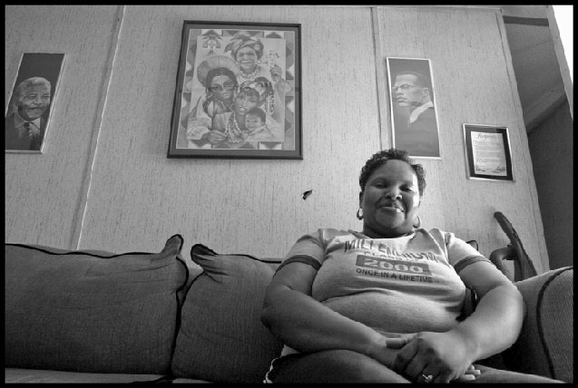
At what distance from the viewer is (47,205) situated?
2.00 metres

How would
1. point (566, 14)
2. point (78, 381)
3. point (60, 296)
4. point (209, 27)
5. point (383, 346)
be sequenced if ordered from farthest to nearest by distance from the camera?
point (209, 27)
point (566, 14)
point (60, 296)
point (78, 381)
point (383, 346)

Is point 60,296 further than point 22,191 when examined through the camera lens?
No

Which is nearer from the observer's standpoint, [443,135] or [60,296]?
[60,296]

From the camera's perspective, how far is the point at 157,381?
105cm

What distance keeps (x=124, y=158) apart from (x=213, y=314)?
1183mm

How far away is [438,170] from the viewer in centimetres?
210

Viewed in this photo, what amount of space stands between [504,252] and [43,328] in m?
1.81

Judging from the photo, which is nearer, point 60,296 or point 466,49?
point 60,296

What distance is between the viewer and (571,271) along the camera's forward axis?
983 millimetres

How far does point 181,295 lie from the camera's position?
133 centimetres

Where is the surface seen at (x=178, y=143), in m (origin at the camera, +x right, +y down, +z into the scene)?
(-0.56, -0.26, 2.09)

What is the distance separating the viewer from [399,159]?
1.44 meters

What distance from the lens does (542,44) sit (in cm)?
277

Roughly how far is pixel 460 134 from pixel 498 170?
267 mm

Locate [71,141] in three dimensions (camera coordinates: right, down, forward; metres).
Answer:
(-1.12, -0.27, 2.12)

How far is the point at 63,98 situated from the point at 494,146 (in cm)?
231

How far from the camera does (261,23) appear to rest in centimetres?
236

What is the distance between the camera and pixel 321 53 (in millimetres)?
2320

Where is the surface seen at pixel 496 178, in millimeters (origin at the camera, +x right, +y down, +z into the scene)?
(1066, -81, 2109)

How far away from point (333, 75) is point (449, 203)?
92cm

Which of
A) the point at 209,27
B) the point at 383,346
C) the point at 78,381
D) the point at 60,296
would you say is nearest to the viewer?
the point at 383,346

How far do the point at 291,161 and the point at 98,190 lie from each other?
966mm
